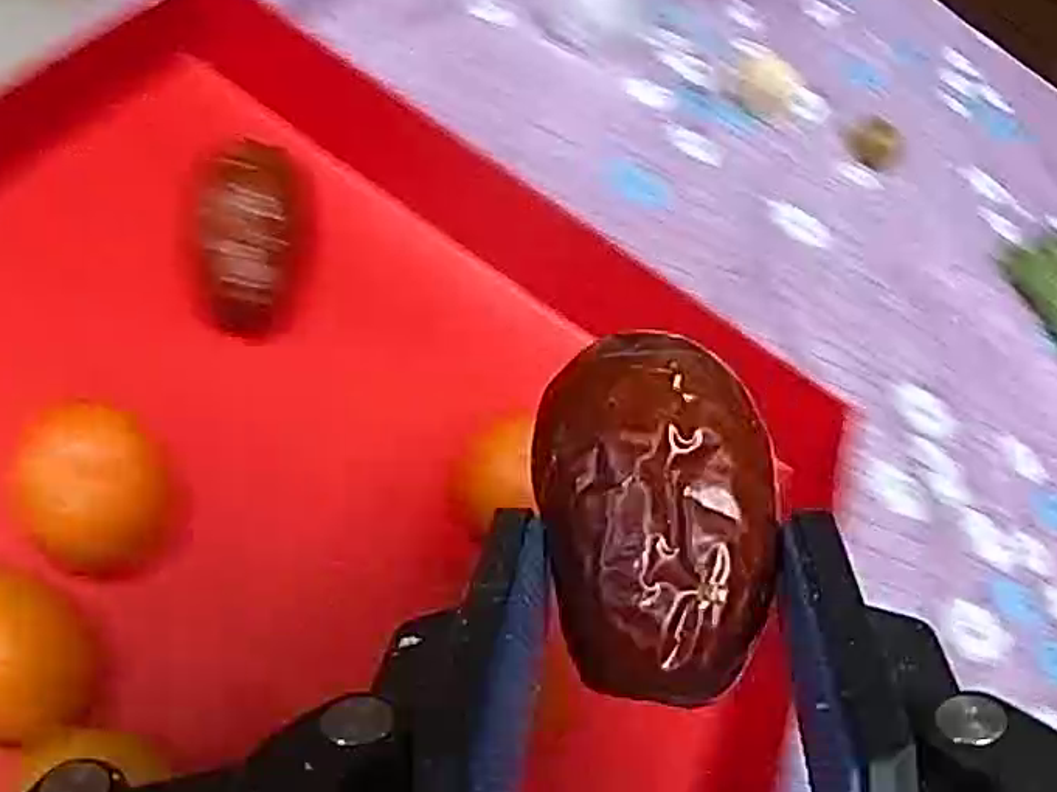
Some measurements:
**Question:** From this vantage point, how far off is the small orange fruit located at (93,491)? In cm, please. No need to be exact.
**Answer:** About 15 cm.

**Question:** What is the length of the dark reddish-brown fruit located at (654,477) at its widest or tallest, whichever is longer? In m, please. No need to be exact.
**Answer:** I'd guess 0.05 m.

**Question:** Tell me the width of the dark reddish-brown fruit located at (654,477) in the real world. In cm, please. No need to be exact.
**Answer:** It measures about 3 cm.

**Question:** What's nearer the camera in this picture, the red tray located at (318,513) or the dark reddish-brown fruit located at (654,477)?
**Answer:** The dark reddish-brown fruit, I think.

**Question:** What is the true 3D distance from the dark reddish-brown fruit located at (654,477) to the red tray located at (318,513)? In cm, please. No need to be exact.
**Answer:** It's about 12 cm.

